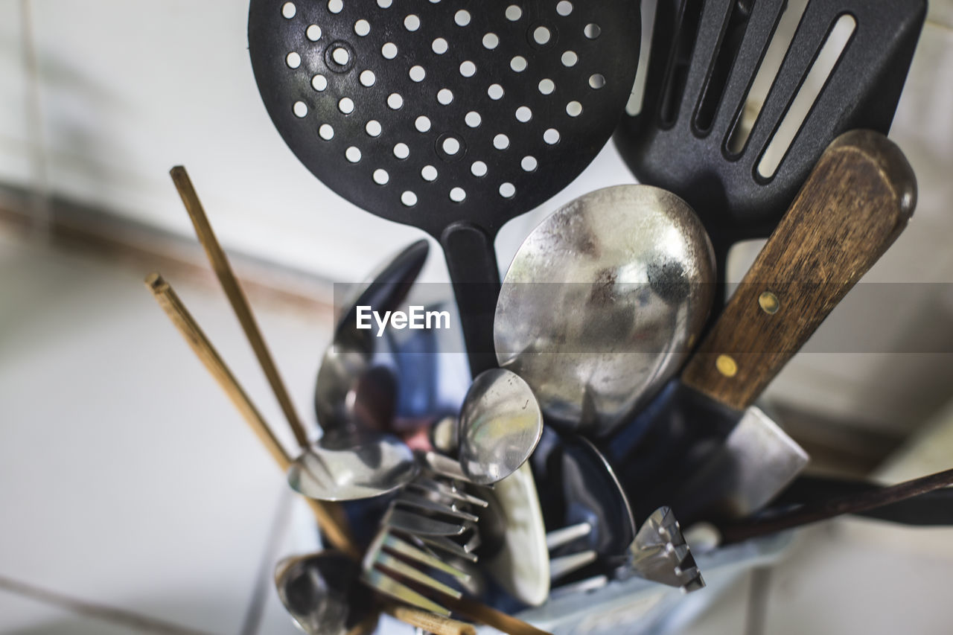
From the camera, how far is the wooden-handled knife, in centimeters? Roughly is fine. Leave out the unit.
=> 31
